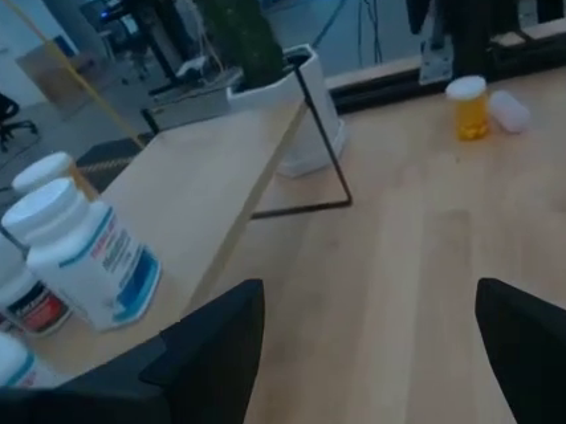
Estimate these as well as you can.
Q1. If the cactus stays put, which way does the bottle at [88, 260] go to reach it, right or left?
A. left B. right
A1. B

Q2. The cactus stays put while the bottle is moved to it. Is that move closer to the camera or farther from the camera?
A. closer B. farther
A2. B

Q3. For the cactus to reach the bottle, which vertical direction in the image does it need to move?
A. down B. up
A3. A

